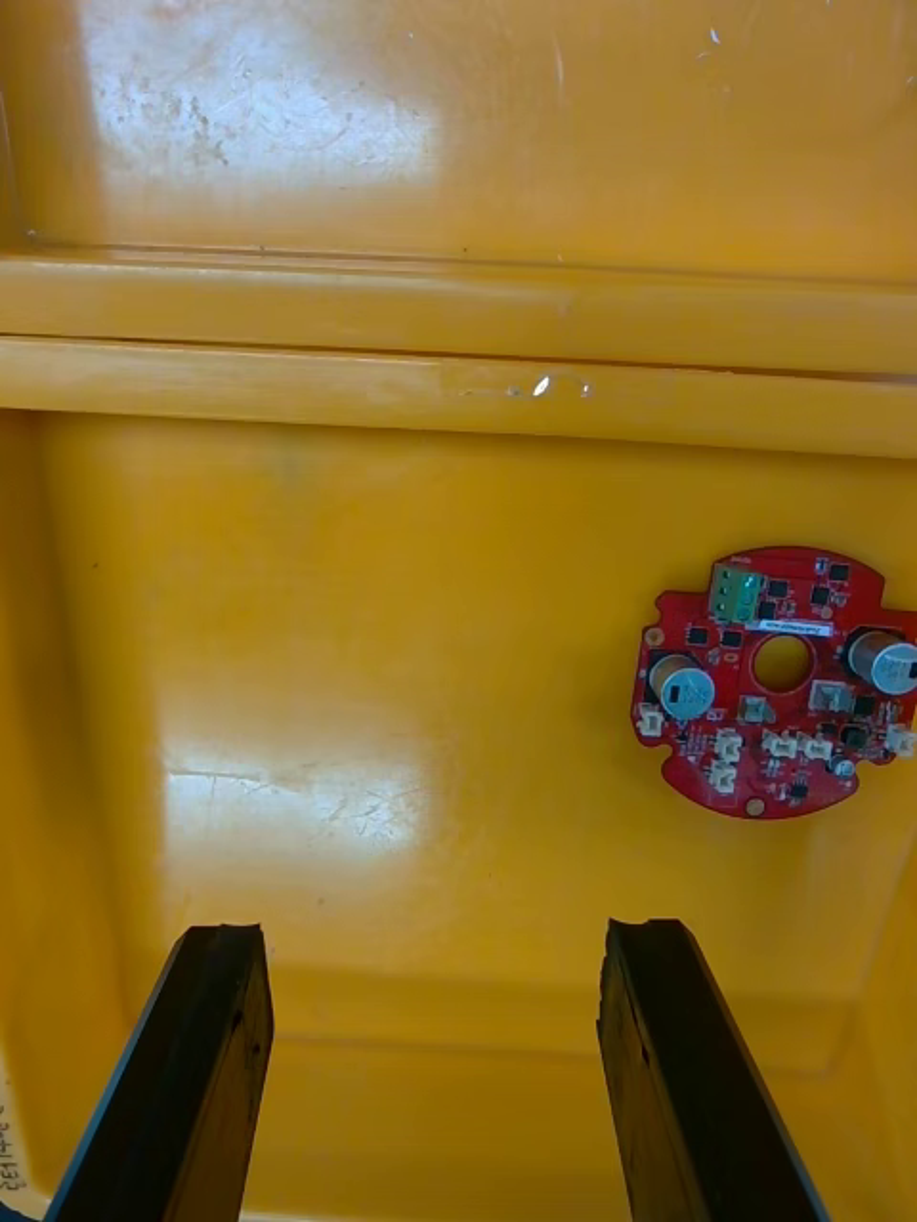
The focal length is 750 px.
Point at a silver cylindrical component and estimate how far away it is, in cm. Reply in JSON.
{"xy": [682, 690], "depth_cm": 22.3}
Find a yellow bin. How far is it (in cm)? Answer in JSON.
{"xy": [344, 461], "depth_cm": 22.9}
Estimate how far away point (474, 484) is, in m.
0.230
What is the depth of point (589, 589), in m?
0.241
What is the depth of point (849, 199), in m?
0.197
